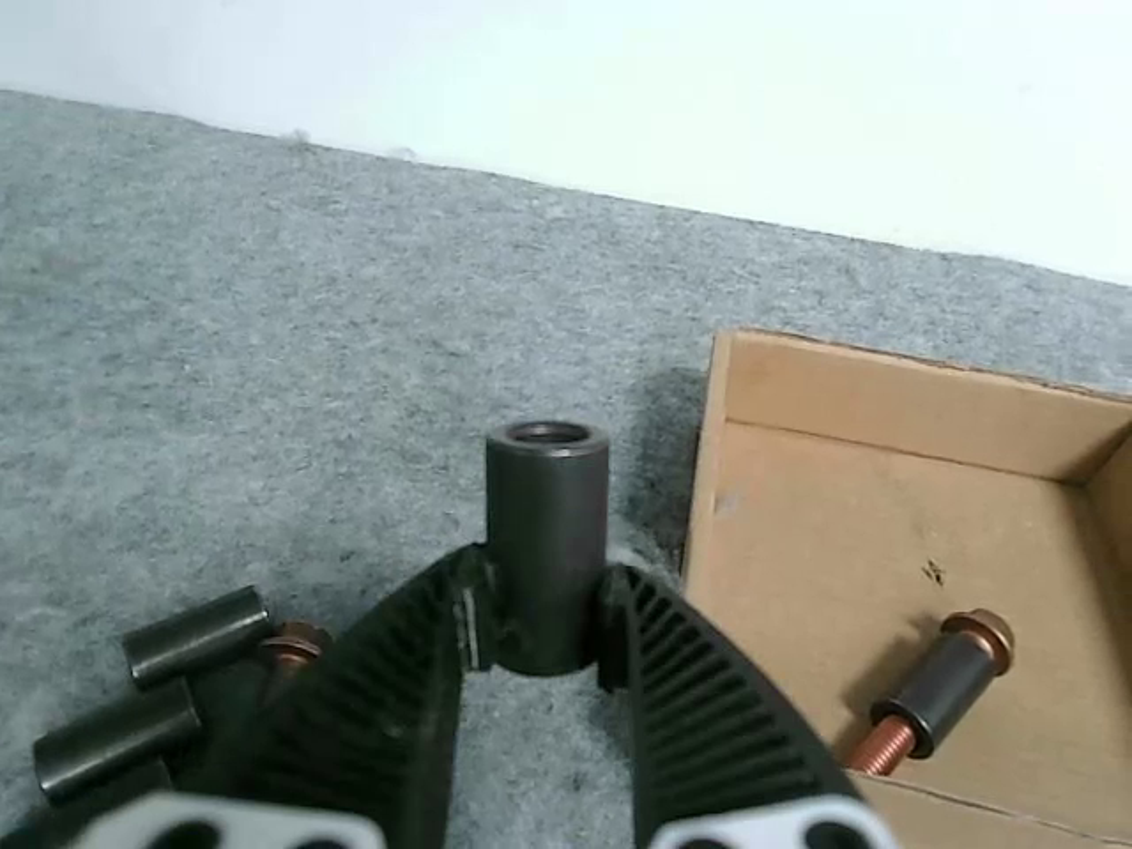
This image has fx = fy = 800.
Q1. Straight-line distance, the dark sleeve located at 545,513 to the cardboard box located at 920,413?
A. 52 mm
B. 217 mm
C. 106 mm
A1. B

